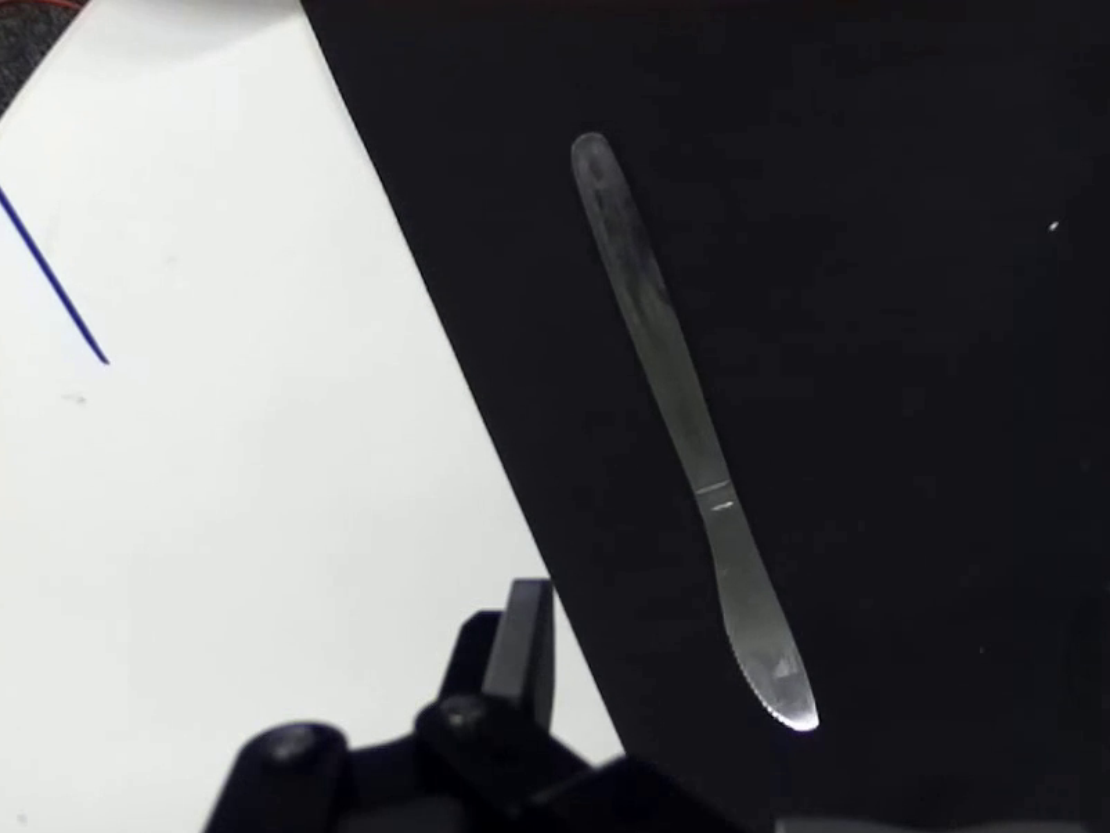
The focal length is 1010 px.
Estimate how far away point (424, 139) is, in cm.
28.4
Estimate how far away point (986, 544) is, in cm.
32.8
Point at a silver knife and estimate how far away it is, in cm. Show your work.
Pixel: (756, 627)
Edges: (579, 137), (793, 728)
Span in pixels = sqrt((793 - 579)^2 + (728 - 137)^2) = 629 px
Physical span ≈ 20.8 cm
Distance = focal length * physical span / span in pixels = 1010 * 20.8 / 629 = 33.4 cm
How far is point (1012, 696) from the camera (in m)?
0.351
